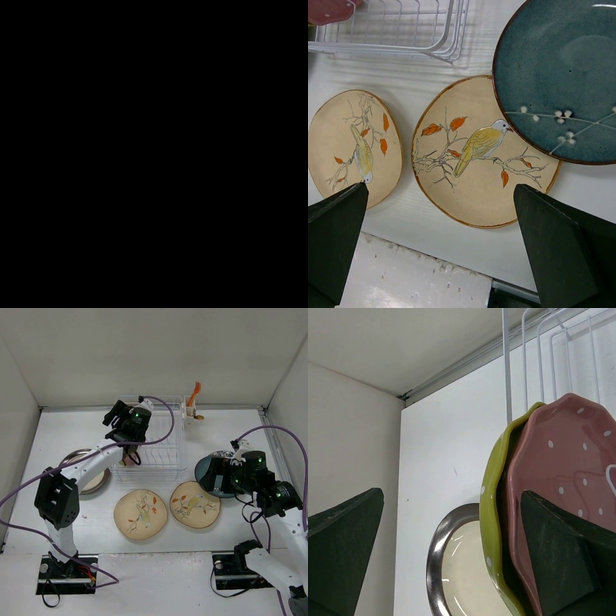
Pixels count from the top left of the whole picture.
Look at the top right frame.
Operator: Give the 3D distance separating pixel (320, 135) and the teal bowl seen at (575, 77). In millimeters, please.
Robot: 410 mm
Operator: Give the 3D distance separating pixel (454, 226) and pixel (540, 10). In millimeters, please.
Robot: 302 mm
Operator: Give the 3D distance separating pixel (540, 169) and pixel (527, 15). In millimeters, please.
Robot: 184 mm
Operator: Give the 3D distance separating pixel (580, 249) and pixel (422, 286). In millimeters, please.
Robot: 379 mm
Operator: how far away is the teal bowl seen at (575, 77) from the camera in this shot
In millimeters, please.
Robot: 301 mm
